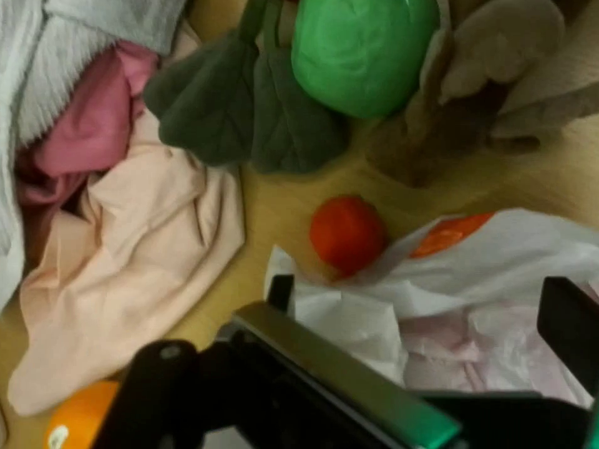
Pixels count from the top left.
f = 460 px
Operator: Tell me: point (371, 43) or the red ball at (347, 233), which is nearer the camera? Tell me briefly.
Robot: point (371, 43)
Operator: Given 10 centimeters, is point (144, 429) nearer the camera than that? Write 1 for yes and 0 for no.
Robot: 1
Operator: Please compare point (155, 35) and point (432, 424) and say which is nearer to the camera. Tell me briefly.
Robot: That would be point (432, 424).
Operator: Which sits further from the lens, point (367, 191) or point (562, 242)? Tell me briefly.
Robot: My answer is point (367, 191).
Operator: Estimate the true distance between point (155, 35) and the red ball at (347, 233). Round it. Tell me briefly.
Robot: ~17 centimeters
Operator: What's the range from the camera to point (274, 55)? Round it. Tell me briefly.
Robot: It's roughly 27 centimeters from the lens.
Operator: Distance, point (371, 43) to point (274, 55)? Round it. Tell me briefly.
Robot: Best guess: 7 centimeters.
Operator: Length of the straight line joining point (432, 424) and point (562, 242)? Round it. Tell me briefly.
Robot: Around 17 centimeters.
